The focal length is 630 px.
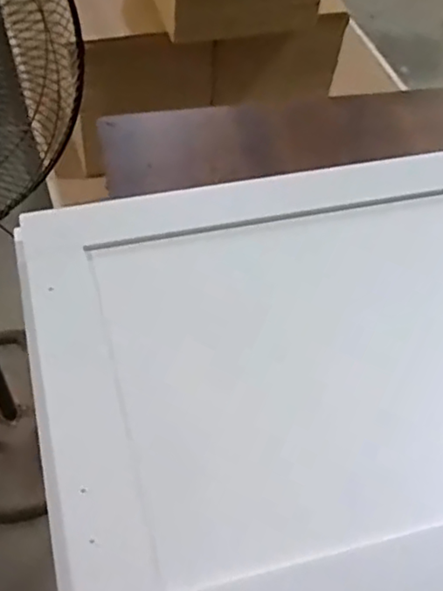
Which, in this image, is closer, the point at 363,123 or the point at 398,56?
the point at 363,123

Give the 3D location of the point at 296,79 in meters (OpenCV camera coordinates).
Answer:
(0.176, -0.514, 1.542)

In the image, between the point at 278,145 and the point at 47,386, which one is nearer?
the point at 47,386

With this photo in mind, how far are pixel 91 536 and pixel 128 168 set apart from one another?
479 millimetres

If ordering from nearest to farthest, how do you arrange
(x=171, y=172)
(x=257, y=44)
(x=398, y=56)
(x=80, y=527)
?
(x=80, y=527)
(x=171, y=172)
(x=257, y=44)
(x=398, y=56)

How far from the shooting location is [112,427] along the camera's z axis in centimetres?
41.8

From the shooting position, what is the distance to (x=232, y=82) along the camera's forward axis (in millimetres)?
1517

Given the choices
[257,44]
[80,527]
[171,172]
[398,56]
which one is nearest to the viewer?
[80,527]

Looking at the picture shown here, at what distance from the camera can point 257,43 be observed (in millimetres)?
1453

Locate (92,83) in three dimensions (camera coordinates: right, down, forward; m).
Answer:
(-0.290, -0.472, 1.406)

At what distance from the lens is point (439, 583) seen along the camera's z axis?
406 mm

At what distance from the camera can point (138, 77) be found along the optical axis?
144.8 centimetres

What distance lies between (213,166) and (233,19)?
0.77 meters

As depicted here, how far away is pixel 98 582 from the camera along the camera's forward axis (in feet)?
1.19

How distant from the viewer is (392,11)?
7.810ft

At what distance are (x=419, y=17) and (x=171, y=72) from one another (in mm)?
1309

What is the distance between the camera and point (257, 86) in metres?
1.53

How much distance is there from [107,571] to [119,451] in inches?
2.93

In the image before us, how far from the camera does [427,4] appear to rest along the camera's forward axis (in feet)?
7.84

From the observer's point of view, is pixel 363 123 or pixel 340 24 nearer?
pixel 363 123

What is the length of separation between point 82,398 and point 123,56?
116.2cm

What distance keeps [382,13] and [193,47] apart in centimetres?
121.3

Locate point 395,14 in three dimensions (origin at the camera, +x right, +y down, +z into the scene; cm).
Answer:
(62.6, -101.9, 237.5)
